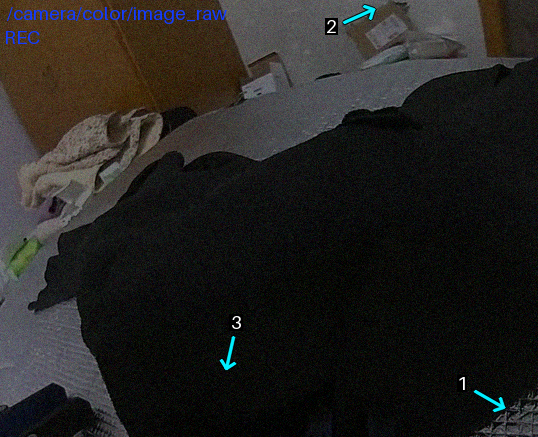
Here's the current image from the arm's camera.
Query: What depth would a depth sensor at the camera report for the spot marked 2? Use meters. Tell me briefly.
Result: The camera is 1.191m from the spot marked 2.
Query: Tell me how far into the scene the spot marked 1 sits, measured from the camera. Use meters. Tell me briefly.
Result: About 0.099m from the camera.
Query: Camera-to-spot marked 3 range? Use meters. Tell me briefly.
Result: The depth is 0.110m.
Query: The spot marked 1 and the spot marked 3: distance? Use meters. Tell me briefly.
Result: About 0.093m.
